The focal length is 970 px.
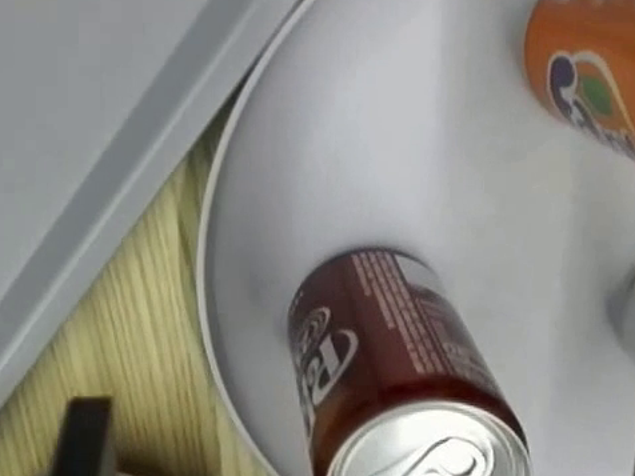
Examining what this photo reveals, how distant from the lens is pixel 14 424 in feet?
1.142

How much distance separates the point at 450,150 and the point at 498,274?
0.162 ft

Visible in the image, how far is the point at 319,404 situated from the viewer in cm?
26.9

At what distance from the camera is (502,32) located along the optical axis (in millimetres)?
322

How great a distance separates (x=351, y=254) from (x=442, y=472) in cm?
10.1

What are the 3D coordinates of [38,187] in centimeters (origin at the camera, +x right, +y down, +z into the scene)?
(-9.2, -1.7, 31.6)

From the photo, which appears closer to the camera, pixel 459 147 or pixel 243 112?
pixel 243 112

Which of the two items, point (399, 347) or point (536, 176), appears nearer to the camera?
point (399, 347)

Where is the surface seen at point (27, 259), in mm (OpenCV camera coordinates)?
(-99, 7, 323)

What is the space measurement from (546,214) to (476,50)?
0.206ft

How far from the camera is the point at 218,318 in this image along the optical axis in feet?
1.091

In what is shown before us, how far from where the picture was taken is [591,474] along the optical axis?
0.388m

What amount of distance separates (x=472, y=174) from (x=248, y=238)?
0.078 metres

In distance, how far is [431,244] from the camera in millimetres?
344

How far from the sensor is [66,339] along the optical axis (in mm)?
339

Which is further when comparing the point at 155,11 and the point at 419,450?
the point at 155,11

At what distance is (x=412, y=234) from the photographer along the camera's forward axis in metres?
0.341

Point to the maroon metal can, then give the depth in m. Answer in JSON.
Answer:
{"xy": [402, 394], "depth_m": 0.247}
